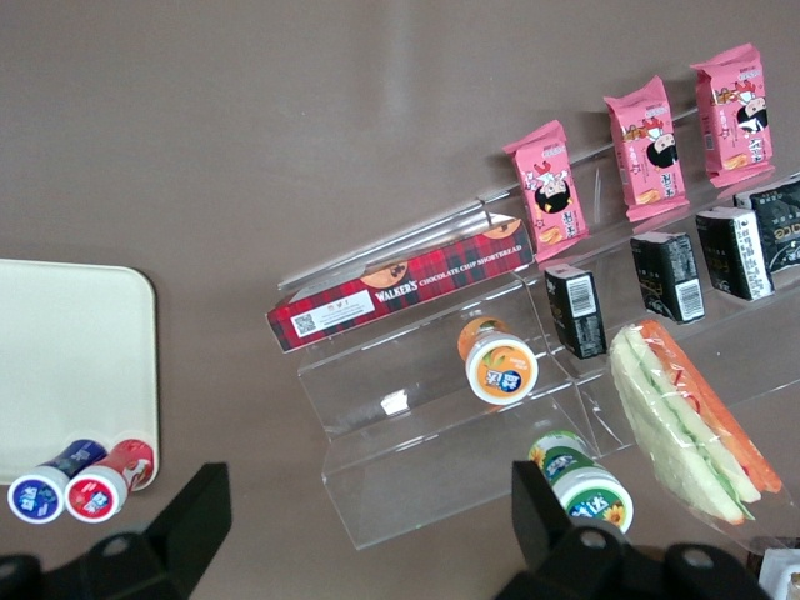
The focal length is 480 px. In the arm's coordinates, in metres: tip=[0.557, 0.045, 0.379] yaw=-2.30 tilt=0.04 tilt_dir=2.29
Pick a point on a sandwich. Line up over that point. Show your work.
Sandwich: pixel (686, 424)
Going straight down, the gripper lands at: (397, 309)
Gap right in the picture ≈ 0.206 m
Gap up in the picture ≈ -0.068 m
Picture right, in the arm's axes = (cos(yaw), sin(yaw)) = (cos(-2.30), sin(-2.30)) = (-0.666, -0.746)
Picture up, in the arm's axes = (-sin(yaw), cos(yaw)) = (0.746, -0.666)
Move = gap right × picture right + gap up × picture up = 0.206 × (-0.666, -0.746) + (-0.068) × (0.746, -0.666) = (-0.188, -0.108) m
New position = tip + move = (0.557, 0.045) + (-0.188, -0.108) = (0.369, -0.063) m
Length of the move = √((-0.188)² + (-0.108)²) = 0.217 m
Lined up before the move (within 0.02 m)? 0.217 ≥ 0.02, so no
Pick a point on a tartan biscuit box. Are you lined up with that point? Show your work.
Tartan biscuit box: pixel (400, 285)
Going straight down, the gripper lands at: (397, 309)
Gap right in the picture ≈ 0.003 m
Gap up in the picture ≈ 0.021 m
Picture right, in the arm's axes = (cos(yaw), sin(yaw)) = (cos(-2.30), sin(-2.30)) = (-0.666, -0.746)
Picture up, in the arm's axes = (-sin(yaw), cos(yaw)) = (0.746, -0.666)
Move = gap right × picture right + gap up × picture up = 0.003 × (-0.666, -0.746) + 0.021 × (0.746, -0.666) = (0.014, -0.016) m
New position = tip + move = (0.557, 0.045) + (0.014, -0.016) = (0.571, 0.029) m
Length of the move = √(0.014² + (-0.016)²) = 0.021 m
Lined up (within 0.02 m)? 0.021 ≥ 0.02, so no
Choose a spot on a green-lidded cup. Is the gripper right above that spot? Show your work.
Green-lidded cup: pixel (584, 485)
Going straight down, the gripper lands at: (397, 309)
Gap right in the picture ≈ 0.128 m
Gap up in the picture ≈ -0.103 m
Picture right, in the arm's axes = (cos(yaw), sin(yaw)) = (cos(-2.30), sin(-2.30)) = (-0.666, -0.746)
Picture up, in the arm's axes = (-sin(yaw), cos(yaw)) = (0.746, -0.666)
Move = gap right × picture right + gap up × picture up = 0.128 × (-0.666, -0.746) + (-0.103) × (0.746, -0.666) = (-0.162, -0.027) m
New position = tip + move = (0.557, 0.045) + (-0.162, -0.027) = (0.395, 0.018) m
Length of the move = √((-0.162)² + (-0.027)²) = 0.164 m
Lined up (within 0.02 m)? 0.164 ≥ 0.02, so no
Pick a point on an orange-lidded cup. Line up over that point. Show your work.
Orange-lidded cup: pixel (501, 363)
Going straight down, the gripper lands at: (397, 309)
Gap right in the picture ≈ 0.081 m
Gap up in the picture ≈ -0.032 m
Picture right, in the arm's axes = (cos(yaw), sin(yaw)) = (cos(-2.30), sin(-2.30)) = (-0.666, -0.746)
Picture up, in the arm's axes = (-sin(yaw), cos(yaw)) = (0.746, -0.666)
Move = gap right × picture right + gap up × picture up = 0.081 × (-0.666, -0.746) + (-0.032) × (0.746, -0.666) = (-0.078, -0.039) m
New position = tip + move = (0.557, 0.045) + (-0.078, -0.039) = (0.479, 0.006) m
Length of the move = √((-0.078)² + (-0.039)²) = 0.087 m
Lined up before the move (within 0.02 m)? 0.087 ≥ 0.02, so no
